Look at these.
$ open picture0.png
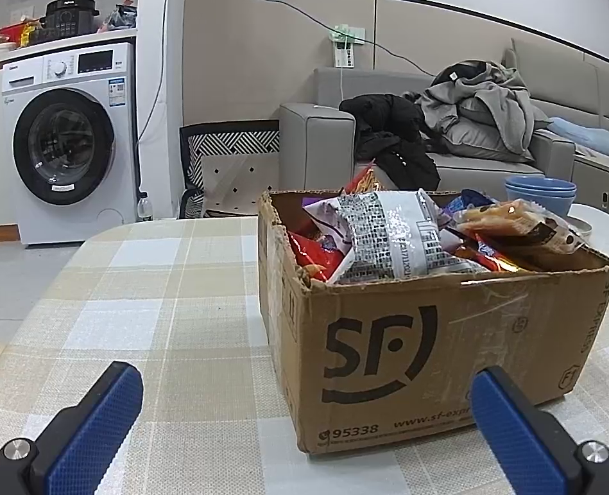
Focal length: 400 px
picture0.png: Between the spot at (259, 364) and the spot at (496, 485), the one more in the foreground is the spot at (496, 485).
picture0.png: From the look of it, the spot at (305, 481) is 21.5 centimeters from the camera.
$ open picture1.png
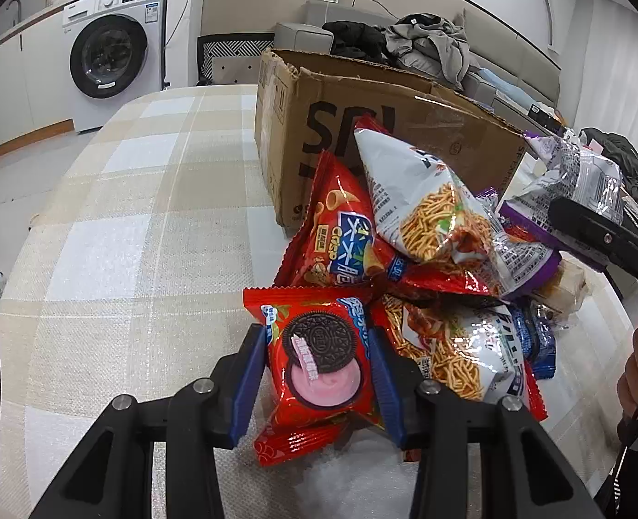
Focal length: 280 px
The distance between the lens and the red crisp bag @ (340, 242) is 16.7 centimeters.
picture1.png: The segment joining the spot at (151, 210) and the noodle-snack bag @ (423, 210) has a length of 24.2 centimeters.
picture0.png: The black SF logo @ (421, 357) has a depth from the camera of 21.6 centimeters.
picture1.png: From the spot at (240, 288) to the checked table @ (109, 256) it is 12.5 centimeters.
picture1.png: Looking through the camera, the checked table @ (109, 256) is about 19.6 centimeters away.
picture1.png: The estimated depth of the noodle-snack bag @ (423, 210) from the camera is 14.0 centimeters.
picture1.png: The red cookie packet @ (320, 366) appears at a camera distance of 10.1 centimeters.
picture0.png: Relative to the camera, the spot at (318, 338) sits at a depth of 19.9 centimeters.
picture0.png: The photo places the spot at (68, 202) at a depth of 186.4 centimeters.
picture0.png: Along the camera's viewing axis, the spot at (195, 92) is 276.9 centimeters out.
